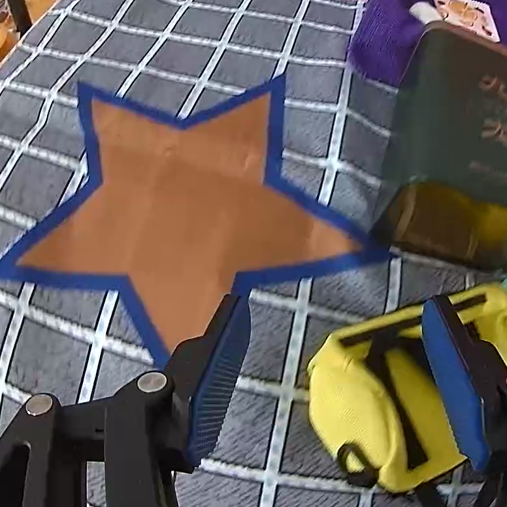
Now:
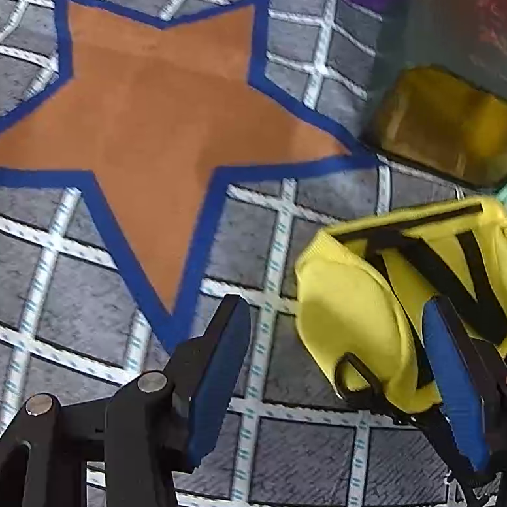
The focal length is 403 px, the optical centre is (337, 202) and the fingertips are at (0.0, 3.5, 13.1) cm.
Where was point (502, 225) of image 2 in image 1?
[505, 315]
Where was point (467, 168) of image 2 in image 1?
[477, 252]
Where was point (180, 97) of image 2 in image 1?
[202, 201]
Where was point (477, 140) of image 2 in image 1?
[488, 224]
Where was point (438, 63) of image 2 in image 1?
[436, 178]
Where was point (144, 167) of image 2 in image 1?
[173, 271]
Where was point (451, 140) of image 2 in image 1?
[462, 227]
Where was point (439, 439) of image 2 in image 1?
[430, 504]
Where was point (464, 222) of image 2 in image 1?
[466, 314]
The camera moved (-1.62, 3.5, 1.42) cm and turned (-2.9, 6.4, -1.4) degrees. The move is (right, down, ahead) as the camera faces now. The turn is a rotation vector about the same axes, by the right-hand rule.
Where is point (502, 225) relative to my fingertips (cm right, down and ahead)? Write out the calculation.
Same point in image 1: (505, 315)
Lens distortion: too large to triangulate
Depth ≈ 16.8 cm
Right of the camera ≈ 7.3 cm
Down from the camera ≈ 1.0 cm
From the fingertips = (right, down, depth) - fingertips = (7.3, 1.0, 16.8) - (0.0, 3.5, 13.1) = (7.3, -2.5, 3.7) cm
Between the fingers? no
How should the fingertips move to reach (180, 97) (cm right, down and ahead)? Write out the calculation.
Same point in image 1: (202, 201)
Lens distortion: too large to triangulate
Depth ≈ 16.4 cm
Right of the camera ≈ -6.9 cm
Down from the camera ≈ -4.6 cm
From the fingertips = (right, down, depth) - fingertips = (-6.9, -4.6, 16.4) - (0.0, 3.5, 13.1) = (-6.9, -8.1, 3.3) cm
Between the fingers? no
